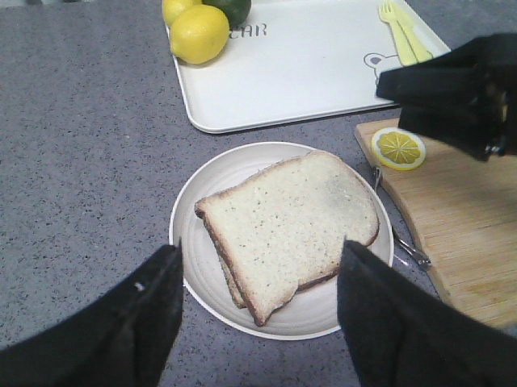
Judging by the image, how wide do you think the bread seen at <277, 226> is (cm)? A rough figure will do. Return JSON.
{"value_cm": 15}
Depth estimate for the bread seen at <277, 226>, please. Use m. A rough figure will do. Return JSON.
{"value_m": 0.34}
